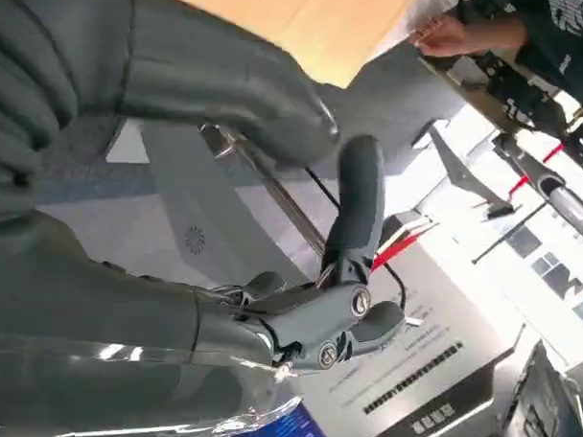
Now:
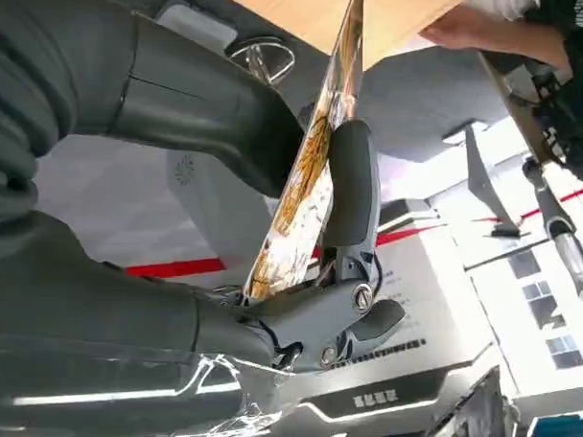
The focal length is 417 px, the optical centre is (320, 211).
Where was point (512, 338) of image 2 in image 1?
[541, 316]
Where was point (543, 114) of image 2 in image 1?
[497, 90]
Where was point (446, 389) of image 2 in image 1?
[498, 384]
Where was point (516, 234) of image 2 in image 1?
[510, 209]
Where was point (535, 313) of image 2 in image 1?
[552, 287]
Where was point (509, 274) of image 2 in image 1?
[514, 255]
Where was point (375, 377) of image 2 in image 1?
[426, 397]
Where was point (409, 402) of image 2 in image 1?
[467, 410]
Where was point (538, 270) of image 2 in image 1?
[539, 244]
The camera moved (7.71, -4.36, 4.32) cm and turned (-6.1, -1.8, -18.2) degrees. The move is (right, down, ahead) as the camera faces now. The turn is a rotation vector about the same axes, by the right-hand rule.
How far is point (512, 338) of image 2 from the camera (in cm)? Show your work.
In image 1: (541, 316)
Lens distortion: small
Corrected for the turn = (541, 316) rotated by (6.1, 1.8, 18.2) degrees = (514, 336)
Parallax in x = 514 - 512 = 2 px, too small to triangulate
Depth by eye ~ 557.0 cm
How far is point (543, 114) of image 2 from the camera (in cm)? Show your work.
In image 1: (497, 90)
Lens distortion: small
Corrected for the turn = (497, 90) rotated by (6.1, 1.8, 18.2) degrees = (556, 106)
Parallax in x = 556 - 543 = 13 px
Pixels from centre = 556 - 320 = 236 px
Depth = (focal length * move right - pixels from centre * move ahead) / parallax = (417 * 7.71 - 236 * 4.32) / 13 = (3215.07 - 1019.52) / 13 = 2195.55 / 13 = 168.9 cm
